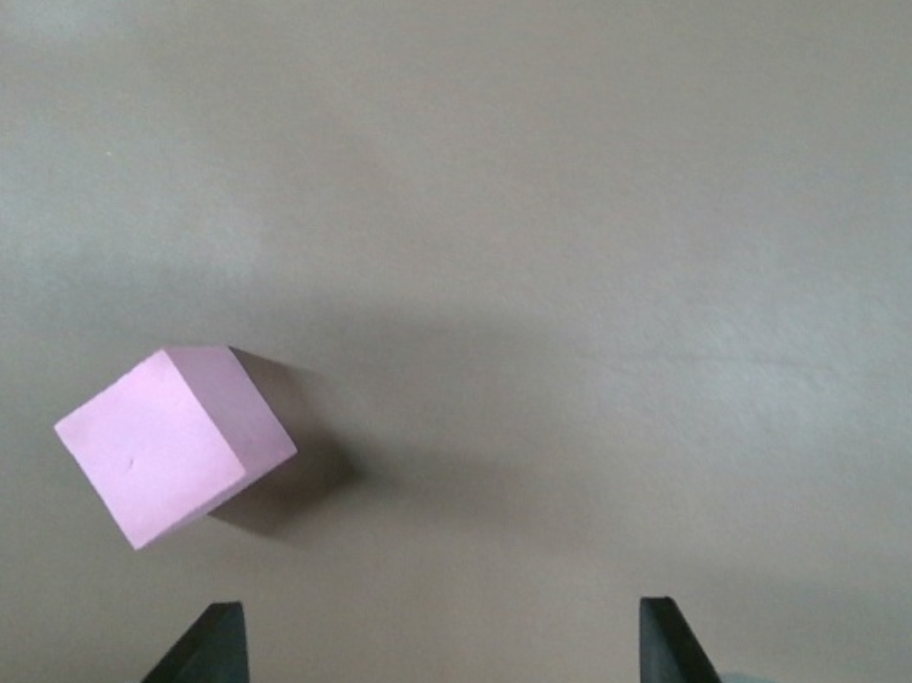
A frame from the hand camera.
The lateral and vertical move bringing the gripper in line with the lone pink foam cube is 11.6 cm left and 1.5 cm up.
Moving straight along its axis, the tool tip reaches the level of the lone pink foam cube after 11.0 cm.
